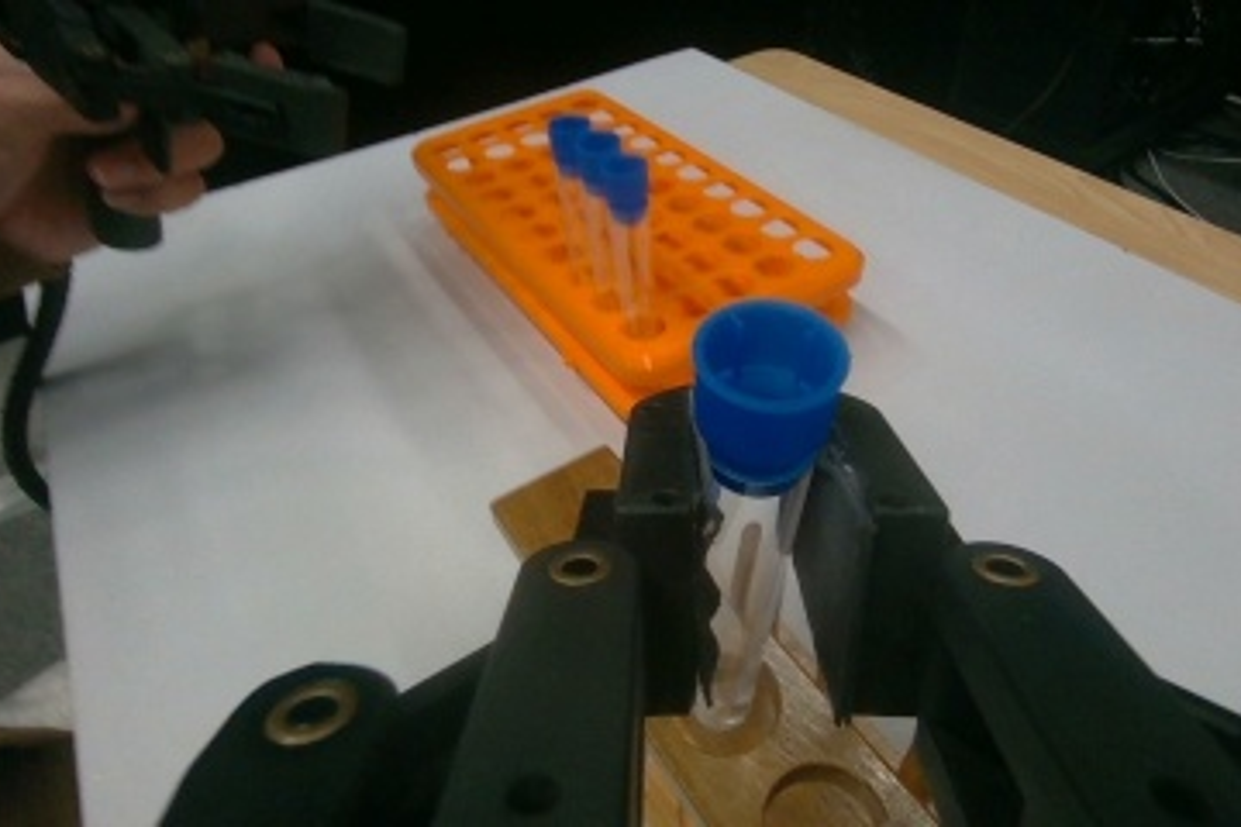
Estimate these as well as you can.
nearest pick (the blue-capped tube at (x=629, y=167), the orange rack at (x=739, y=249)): blue-capped tube
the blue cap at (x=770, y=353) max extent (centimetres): 2.0
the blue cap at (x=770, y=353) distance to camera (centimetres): 7.8
